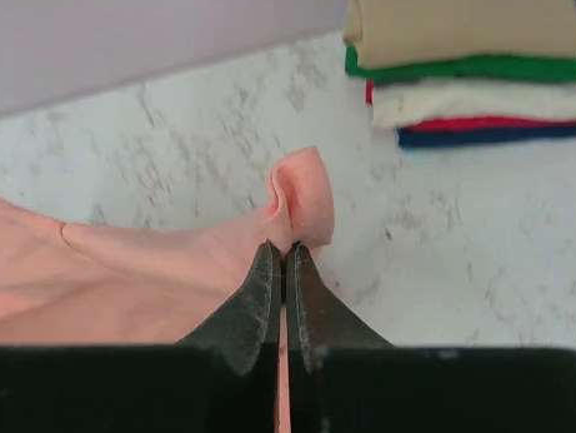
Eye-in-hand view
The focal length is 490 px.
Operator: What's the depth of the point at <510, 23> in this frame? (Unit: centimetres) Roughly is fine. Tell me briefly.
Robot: Approximately 45 cm.
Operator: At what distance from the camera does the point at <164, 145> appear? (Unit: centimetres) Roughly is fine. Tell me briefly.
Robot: Somewhere near 71 cm.
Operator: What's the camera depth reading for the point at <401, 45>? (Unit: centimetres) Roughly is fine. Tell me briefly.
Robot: Roughly 46 cm from the viewpoint.
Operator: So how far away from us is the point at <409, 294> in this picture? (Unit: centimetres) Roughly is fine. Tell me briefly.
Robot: Maybe 52 cm.
